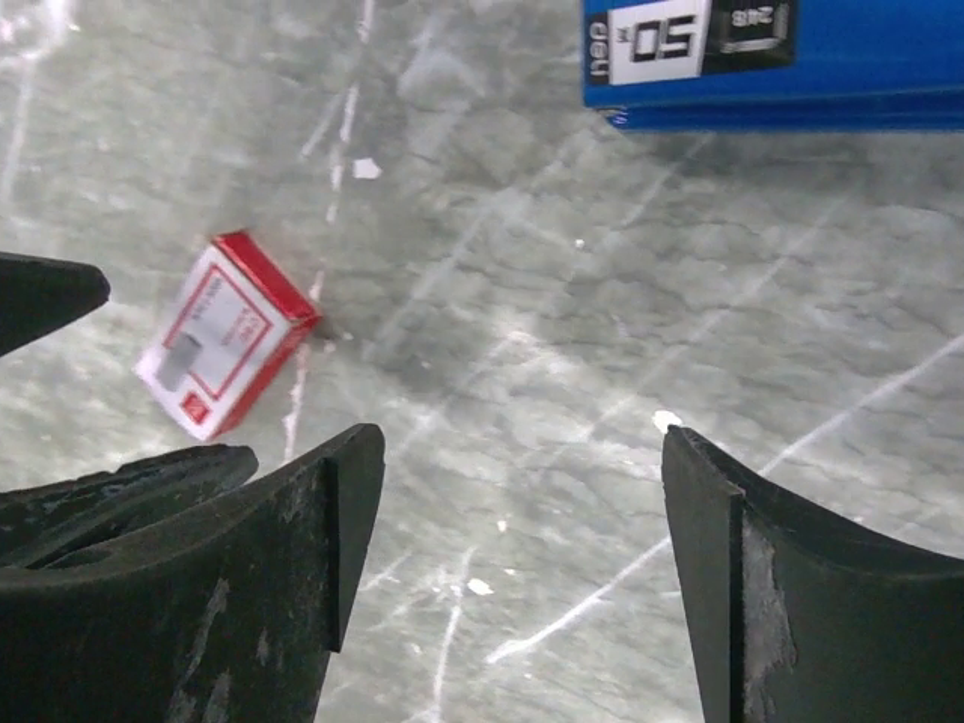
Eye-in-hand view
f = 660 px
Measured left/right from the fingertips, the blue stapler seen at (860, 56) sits 0.055 m to the right.
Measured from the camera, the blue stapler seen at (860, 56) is 0.102 m away.
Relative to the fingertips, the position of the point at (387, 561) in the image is lower.
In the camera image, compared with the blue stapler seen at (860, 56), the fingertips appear lower.
